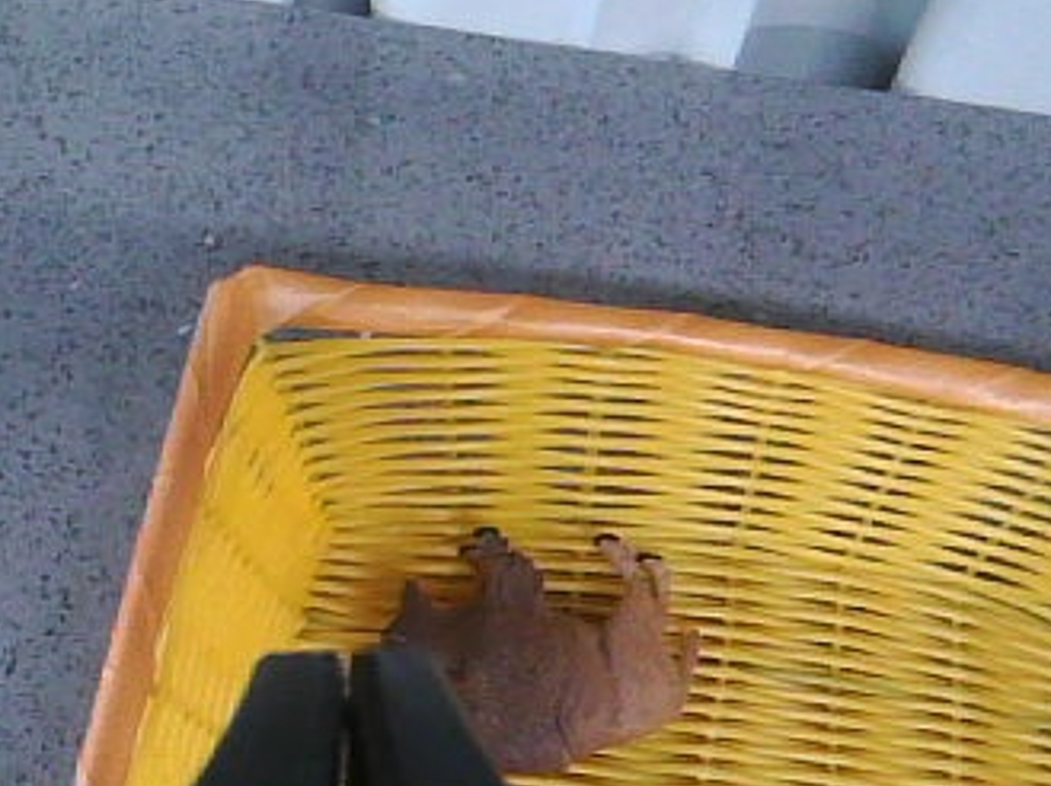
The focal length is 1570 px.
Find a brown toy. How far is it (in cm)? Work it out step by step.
Position in the image: (557, 685)
Endpoints: (477, 535), (626, 739)
Apparent size = sqrt((626 - 477)**2 + (739 - 535)**2) = 253 px
Actual size ~ 6.4 cm
Depth = focal length * actual size / apparent size = 1570 * 6.4 / 253 = 39.7 cm
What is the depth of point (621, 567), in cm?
42.5
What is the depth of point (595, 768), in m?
0.412
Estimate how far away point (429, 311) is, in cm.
41.3
